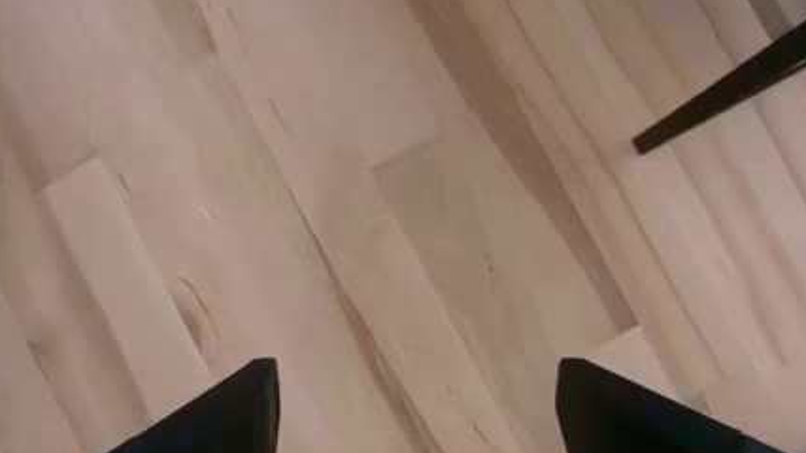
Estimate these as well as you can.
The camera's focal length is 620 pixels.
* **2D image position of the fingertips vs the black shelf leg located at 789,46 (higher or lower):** lower
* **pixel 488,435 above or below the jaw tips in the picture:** below
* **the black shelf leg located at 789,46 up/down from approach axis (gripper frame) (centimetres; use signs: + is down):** -6
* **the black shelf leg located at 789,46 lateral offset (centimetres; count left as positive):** -13
